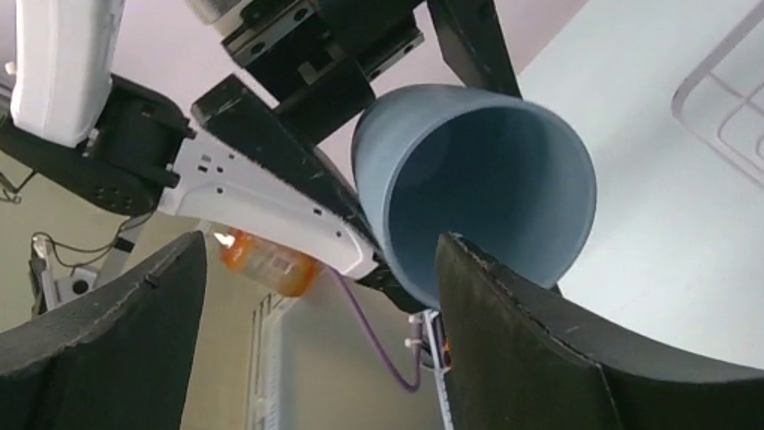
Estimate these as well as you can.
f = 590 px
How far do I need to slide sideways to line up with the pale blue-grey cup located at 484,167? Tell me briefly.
Estimate: 2.8 in to the right.
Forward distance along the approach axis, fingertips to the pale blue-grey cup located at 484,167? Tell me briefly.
3.3 in or so.
